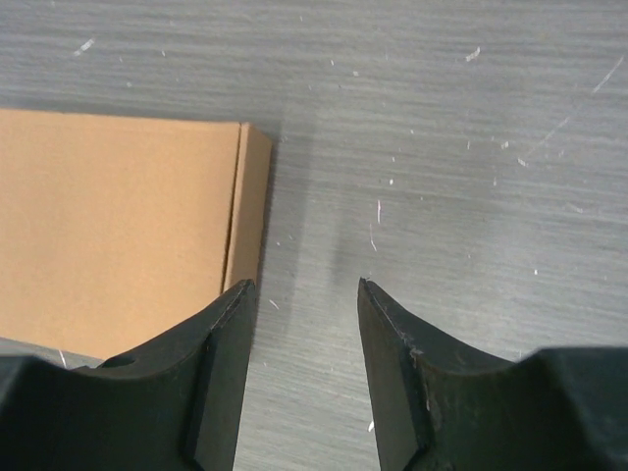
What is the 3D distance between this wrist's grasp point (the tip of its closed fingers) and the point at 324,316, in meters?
0.170

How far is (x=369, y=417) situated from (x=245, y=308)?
224mm

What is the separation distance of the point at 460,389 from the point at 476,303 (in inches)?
10.41

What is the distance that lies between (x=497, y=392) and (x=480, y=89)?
295mm

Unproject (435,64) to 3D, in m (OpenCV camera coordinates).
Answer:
(0.097, -0.135, 0.293)

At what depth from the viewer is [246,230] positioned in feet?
0.928

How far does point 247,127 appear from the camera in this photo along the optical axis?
0.854 feet

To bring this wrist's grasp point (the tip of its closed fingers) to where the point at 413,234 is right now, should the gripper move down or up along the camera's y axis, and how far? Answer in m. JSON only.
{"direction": "up", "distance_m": 0.022}

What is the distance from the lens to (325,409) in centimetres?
31.3

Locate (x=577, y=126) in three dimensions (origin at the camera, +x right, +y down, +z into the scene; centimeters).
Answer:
(19.3, -8.2, 27.4)

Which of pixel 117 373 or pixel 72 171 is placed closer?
pixel 117 373

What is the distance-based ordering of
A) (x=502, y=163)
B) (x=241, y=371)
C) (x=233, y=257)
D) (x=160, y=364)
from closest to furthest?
1. (x=160, y=364)
2. (x=241, y=371)
3. (x=233, y=257)
4. (x=502, y=163)

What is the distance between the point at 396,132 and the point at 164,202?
0.597 ft

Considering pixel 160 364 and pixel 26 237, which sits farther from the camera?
pixel 26 237

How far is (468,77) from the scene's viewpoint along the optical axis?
0.289 metres

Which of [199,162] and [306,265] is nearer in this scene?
[199,162]

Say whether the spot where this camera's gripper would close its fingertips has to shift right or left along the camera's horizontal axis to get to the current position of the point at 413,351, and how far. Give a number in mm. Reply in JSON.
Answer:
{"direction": "right", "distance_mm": 24}

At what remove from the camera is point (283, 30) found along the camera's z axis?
0.317m

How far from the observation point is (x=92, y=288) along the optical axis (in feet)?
0.932

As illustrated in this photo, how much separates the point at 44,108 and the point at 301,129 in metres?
0.255

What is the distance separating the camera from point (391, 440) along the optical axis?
0.297 ft

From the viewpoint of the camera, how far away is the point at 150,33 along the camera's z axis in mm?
341

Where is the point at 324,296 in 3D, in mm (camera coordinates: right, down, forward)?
(13, 46, 313)

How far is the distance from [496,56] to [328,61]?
127 millimetres

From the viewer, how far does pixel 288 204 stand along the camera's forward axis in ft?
1.043

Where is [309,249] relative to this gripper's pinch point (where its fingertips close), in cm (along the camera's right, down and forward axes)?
(0.3, -1.0, 16.5)

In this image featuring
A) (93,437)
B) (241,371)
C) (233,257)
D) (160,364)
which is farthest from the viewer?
(233,257)
